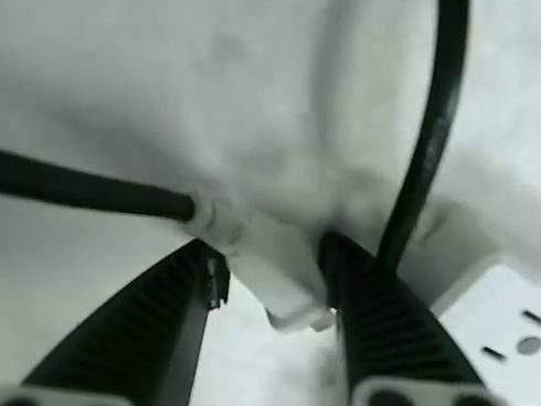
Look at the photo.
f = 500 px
Depth comparison of the spot at column 19, row 249 and the spot at column 101, row 40: the farther is the spot at column 19, row 249.
The depth of the spot at column 136, row 1 is ninety-four millimetres.
The camera is separated from the spot at column 276, row 71 by one hundred millimetres.
The spot at column 71, row 137 sits one hundred eight millimetres from the camera.
